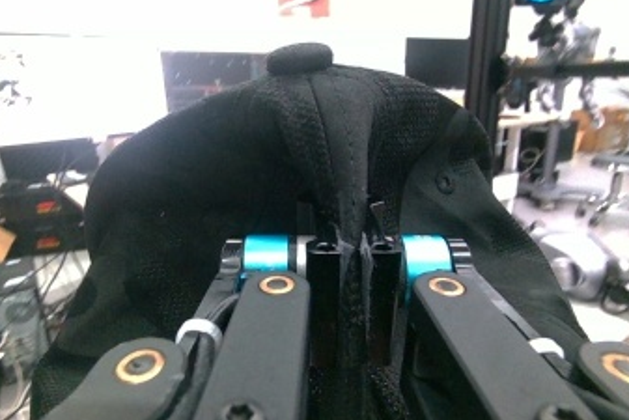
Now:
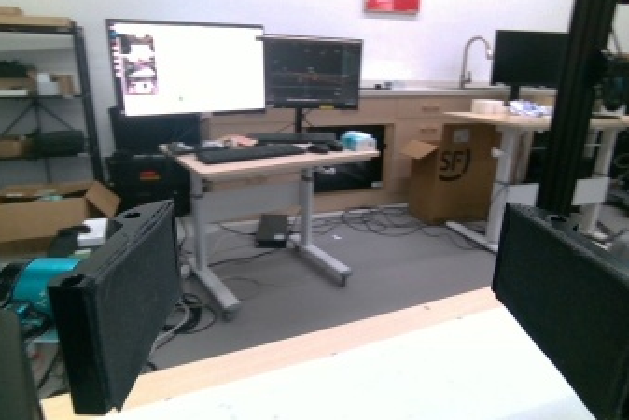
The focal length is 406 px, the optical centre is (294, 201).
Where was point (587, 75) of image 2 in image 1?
[490, 79]
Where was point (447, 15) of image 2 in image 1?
[358, 23]
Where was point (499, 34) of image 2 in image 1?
[409, 42]
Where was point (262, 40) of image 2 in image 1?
[161, 52]
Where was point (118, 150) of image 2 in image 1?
[9, 180]
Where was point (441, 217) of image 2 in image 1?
hidden
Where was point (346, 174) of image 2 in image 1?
hidden
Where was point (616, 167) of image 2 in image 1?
[522, 161]
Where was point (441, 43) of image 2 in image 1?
[355, 50]
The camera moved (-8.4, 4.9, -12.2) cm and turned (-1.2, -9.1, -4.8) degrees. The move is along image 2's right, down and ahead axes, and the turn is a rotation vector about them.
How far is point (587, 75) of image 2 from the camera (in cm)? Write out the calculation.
Same point in image 1: (490, 79)
Lens distortion: small
Corrected for the turn = (490, 79) rotated by (1.2, 9.1, 4.8) degrees = (590, 78)
Shift in x = 590 − 587 = 3 px, too small to triangulate
Estimated depth ≈ 118.4 cm
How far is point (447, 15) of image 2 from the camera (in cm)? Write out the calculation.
Same point in image 1: (358, 23)
Lens distortion: small
Corrected for the turn = (358, 23) rotated by (1.2, 9.1, 4.8) degrees = (443, 14)
Shift in x = 443 − 447 = -4 px, too small to triangulate
Estimated depth ≈ 328.9 cm
